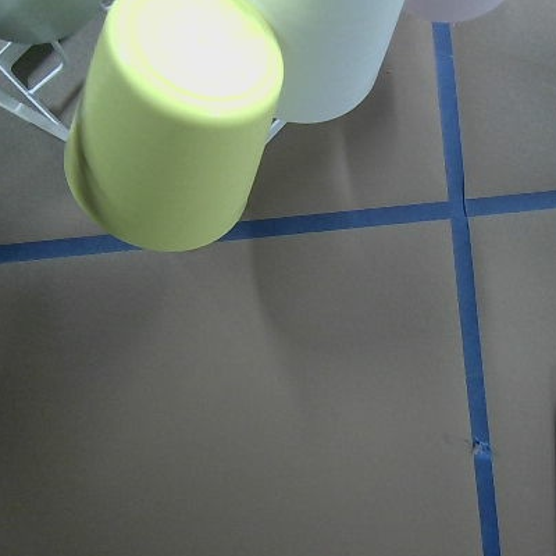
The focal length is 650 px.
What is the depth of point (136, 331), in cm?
35.2
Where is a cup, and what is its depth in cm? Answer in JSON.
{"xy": [168, 129], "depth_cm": 20.1}
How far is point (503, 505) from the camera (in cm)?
36.2
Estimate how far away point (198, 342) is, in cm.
35.3
